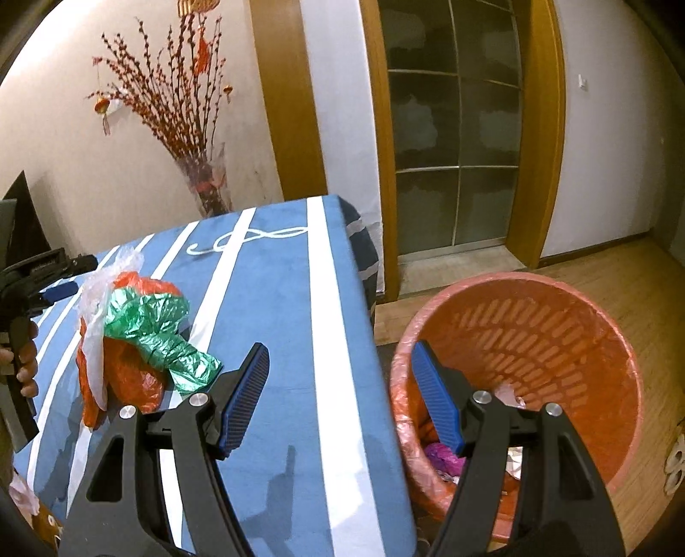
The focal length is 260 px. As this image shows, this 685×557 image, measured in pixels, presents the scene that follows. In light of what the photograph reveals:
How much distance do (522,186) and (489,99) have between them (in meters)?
0.560

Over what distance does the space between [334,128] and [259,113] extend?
26.4 centimetres

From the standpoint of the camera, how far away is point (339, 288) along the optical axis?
27.6 centimetres

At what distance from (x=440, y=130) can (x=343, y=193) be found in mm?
663

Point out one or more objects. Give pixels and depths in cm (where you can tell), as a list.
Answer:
- green plastic bag (158, 334): 19.0 cm
- orange trash basket (616, 343)

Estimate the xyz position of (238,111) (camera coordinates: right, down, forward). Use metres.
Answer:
(-0.348, -0.560, 0.707)

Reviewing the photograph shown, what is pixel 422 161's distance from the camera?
1.206m

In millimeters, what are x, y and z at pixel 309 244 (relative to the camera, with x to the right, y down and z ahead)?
(-44, -46, 356)

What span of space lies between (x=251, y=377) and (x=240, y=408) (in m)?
0.016

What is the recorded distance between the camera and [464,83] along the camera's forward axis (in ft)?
3.119

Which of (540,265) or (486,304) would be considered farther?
(540,265)

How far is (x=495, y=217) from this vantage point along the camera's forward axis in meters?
1.454

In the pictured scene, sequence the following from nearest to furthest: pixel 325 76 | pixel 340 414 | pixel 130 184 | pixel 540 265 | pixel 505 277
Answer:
pixel 340 414
pixel 505 277
pixel 325 76
pixel 130 184
pixel 540 265

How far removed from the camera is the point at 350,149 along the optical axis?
2.824ft

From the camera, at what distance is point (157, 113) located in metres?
0.384

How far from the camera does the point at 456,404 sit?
0.232ft

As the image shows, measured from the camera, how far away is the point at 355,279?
28.4cm

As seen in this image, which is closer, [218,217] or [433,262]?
[218,217]
